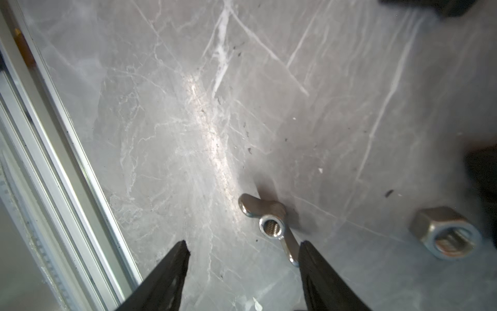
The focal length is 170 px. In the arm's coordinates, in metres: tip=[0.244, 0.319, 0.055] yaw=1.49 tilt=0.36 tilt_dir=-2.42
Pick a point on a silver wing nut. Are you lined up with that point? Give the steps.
Silver wing nut: at (264, 215)
Where the gripper would land: (255, 209)
Error right in the picture ≈ 0.009 m
Error up in the picture ≈ 0.007 m, after correcting for the viewing angle (in raw pixels, the point is below the landing spot)
Picture right, in the arm's axes = (cos(yaw), sin(yaw)) = (cos(1.49), sin(1.49)) = (0.081, 0.997)
Picture up, in the arm's axes = (-sin(yaw), cos(yaw)) = (-0.997, 0.081)
Move = error right × picture right + error up × picture up = 0.009 × (0.081, 0.997) + 0.007 × (-0.997, 0.081) = (-0.006, 0.010) m
New position = tip + move = (0.244, 0.319) + (-0.006, 0.010) = (0.238, 0.329) m
Length of the move = √((-0.006)² + 0.010²) = 0.012 m
Lined up (within 0.02 m)? 0.012 < 0.02, so yes
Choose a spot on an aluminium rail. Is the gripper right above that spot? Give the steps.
Aluminium rail: at (67, 161)
Where the gripper would land: (255, 209)
Error right in the picture ≈ -0.209 m
Error up in the picture ≈ 0.018 m
Picture right, in the arm's axes = (cos(yaw), sin(yaw)) = (cos(1.49), sin(1.49)) = (0.081, 0.997)
Picture up, in the arm's axes = (-sin(yaw), cos(yaw)) = (-0.997, 0.081)
Move = error right × picture right + error up × picture up = -0.209 × (0.081, 0.997) + 0.018 × (-0.997, 0.081) = (-0.035, -0.207) m
New position = tip + move = (0.244, 0.319) + (-0.035, -0.207) = (0.209, 0.112) m
Length of the move = √((-0.035)² + (-0.207)²) = 0.210 m
Lined up (within 0.02 m)? 0.210 ≥ 0.02, so no
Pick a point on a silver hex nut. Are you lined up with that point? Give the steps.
Silver hex nut: at (446, 234)
Where the gripper would land: (255, 209)
Error right in the picture ≈ 0.107 m
Error up in the picture ≈ 0.009 m, after correcting for the viewing angle (in raw pixels, the point is below the landing spot)
Picture right, in the arm's axes = (cos(yaw), sin(yaw)) = (cos(1.49), sin(1.49)) = (0.081, 0.997)
Picture up, in the arm's axes = (-sin(yaw), cos(yaw)) = (-0.997, 0.081)
Move = error right × picture right + error up × picture up = 0.107 × (0.081, 0.997) + 0.009 × (-0.997, 0.081) = (0.000, 0.107) m
New position = tip + move = (0.244, 0.319) + (0.000, 0.107) = (0.244, 0.426) m
Length of the move = √(0.000² + 0.107²) = 0.107 m
Lined up (within 0.02 m)? 0.107 ≥ 0.02, so no
